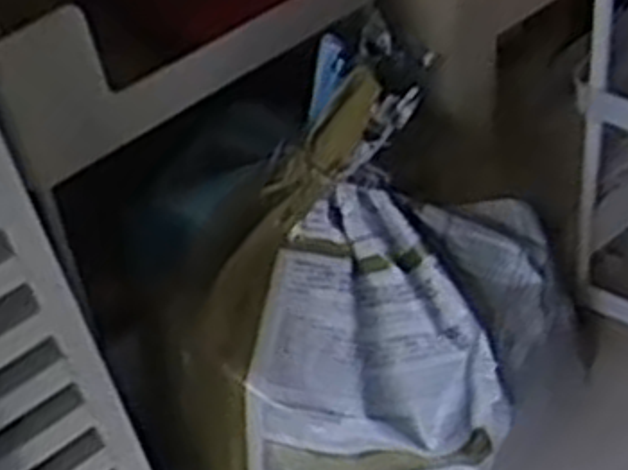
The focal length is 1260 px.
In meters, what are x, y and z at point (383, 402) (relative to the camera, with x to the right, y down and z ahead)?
(0.051, 0.124, 0.925)

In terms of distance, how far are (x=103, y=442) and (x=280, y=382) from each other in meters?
0.144

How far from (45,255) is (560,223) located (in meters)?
0.605

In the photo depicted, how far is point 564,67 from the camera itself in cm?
135.4

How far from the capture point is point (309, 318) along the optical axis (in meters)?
0.919

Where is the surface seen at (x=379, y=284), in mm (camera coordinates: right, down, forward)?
(48, 36, 919)

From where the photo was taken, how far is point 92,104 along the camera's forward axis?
0.905 metres

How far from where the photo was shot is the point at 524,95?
1.375 meters

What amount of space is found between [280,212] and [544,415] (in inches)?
17.31

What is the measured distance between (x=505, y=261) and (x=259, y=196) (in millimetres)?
191

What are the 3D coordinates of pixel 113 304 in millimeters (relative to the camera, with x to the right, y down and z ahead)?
(-160, 56, 1035)

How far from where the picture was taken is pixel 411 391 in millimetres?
909

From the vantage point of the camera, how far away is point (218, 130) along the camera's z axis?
3.286 ft

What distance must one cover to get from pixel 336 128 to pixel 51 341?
23.8cm

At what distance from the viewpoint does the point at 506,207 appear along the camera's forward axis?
983 mm

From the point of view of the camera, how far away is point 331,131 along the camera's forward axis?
34.14 inches

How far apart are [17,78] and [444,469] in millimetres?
414

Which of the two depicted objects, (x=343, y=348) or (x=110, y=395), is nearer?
(x=110, y=395)

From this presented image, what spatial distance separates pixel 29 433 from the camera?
0.791m
